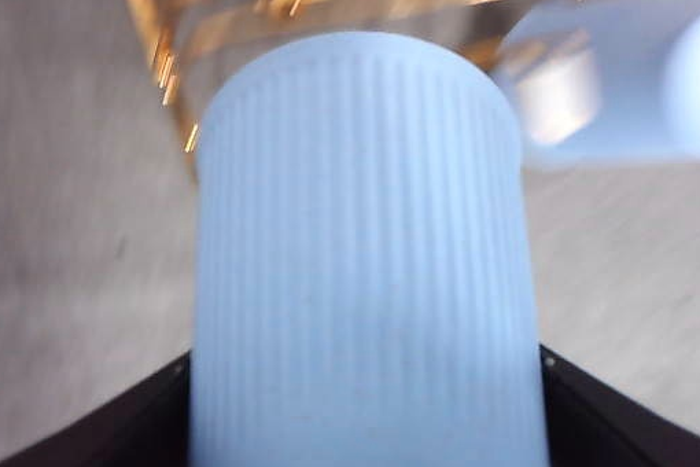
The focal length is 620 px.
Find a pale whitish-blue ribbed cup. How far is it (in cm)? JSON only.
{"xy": [369, 418], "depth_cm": 8.6}
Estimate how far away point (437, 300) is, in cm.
9.3
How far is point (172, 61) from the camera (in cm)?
30.0
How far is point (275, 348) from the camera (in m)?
0.091
